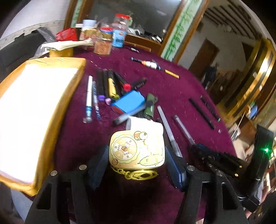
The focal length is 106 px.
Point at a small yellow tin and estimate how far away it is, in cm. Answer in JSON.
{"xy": [138, 150], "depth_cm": 9.9}
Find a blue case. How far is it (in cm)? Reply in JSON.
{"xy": [129, 101], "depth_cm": 19.9}
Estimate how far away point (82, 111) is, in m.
0.177
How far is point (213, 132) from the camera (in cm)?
28.9
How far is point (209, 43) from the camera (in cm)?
282.8
